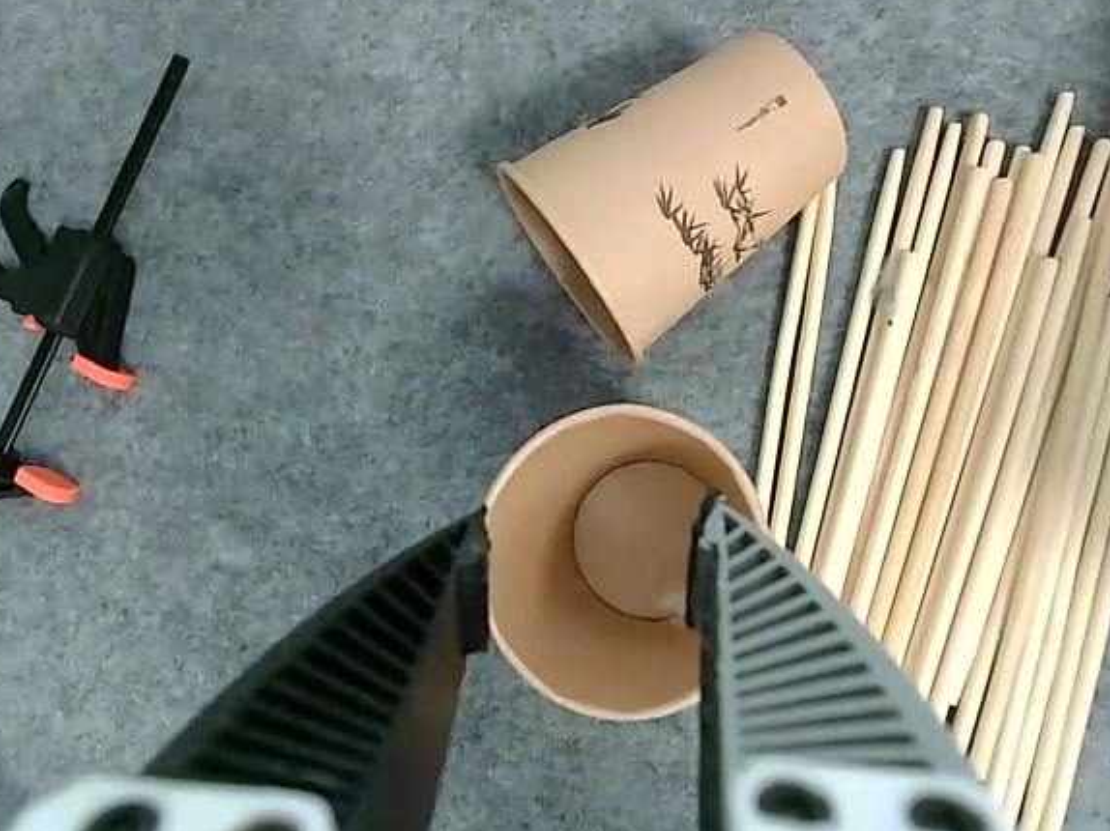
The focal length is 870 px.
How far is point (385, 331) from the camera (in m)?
0.323
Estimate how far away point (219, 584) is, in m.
0.328
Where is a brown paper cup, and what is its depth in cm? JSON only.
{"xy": [646, 203], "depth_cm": 24.1}
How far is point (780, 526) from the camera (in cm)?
28.0
